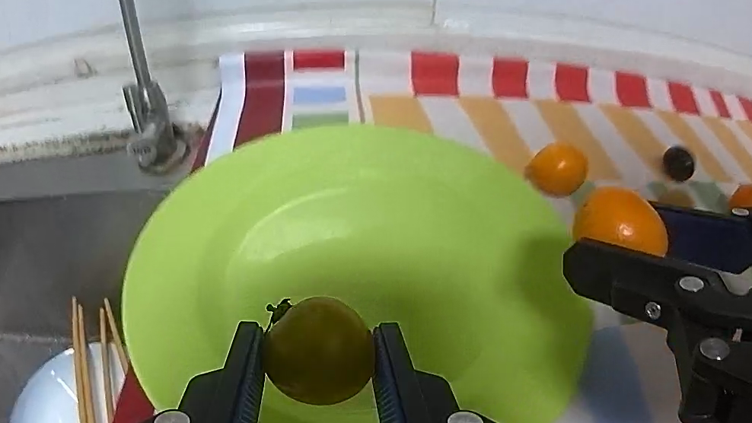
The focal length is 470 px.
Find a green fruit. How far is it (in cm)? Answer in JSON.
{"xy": [316, 344], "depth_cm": 10.8}
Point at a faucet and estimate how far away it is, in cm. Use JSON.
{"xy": [155, 144], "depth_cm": 29.9}
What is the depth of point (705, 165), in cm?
29.7
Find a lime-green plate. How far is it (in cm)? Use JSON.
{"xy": [418, 230], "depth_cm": 24.5}
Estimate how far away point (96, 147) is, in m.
0.350
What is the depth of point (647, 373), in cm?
17.6
